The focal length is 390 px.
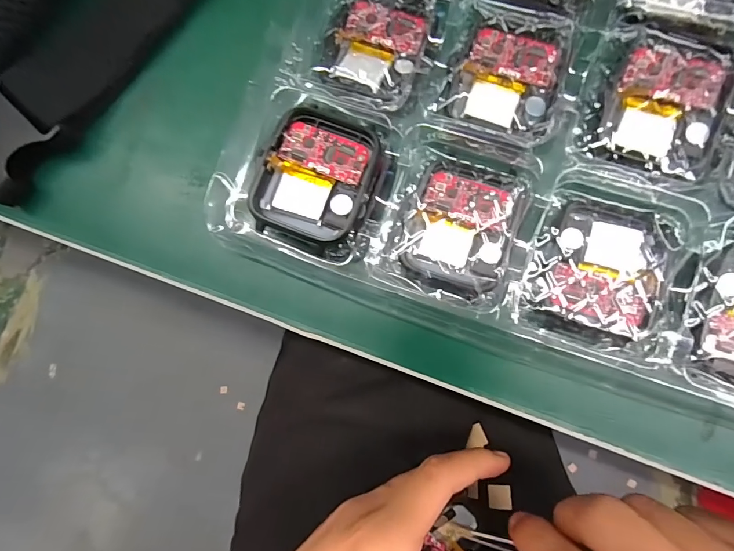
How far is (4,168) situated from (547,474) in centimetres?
34.0

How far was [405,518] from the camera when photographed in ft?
0.546

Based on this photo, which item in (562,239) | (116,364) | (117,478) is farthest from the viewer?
(116,364)

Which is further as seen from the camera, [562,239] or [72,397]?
[72,397]

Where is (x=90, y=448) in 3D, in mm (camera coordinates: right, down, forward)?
(-694, 434, 972)

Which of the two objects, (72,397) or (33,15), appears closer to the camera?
(33,15)

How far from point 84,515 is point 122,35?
1.037 m

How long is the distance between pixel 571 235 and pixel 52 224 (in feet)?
0.673

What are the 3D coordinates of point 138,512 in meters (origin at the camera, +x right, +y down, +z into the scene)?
(-0.514, 0.532, 0.872)

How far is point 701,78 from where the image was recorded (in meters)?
0.129

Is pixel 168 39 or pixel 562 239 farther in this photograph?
pixel 168 39

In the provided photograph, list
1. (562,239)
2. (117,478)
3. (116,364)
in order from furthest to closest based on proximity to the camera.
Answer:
(116,364), (117,478), (562,239)

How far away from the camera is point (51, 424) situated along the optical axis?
88.4 cm

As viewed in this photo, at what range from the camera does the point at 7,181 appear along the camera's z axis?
15.8cm

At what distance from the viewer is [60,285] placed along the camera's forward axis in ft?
2.993

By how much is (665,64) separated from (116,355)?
3.878 feet

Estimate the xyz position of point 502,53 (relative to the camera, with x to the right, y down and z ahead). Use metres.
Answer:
(0.049, -0.080, 0.141)

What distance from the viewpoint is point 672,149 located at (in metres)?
0.131

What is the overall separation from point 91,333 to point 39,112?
993 millimetres

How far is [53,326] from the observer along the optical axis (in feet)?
2.961

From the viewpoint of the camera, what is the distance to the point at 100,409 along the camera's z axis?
98.4cm

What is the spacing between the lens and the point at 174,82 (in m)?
0.168

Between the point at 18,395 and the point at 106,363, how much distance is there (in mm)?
186
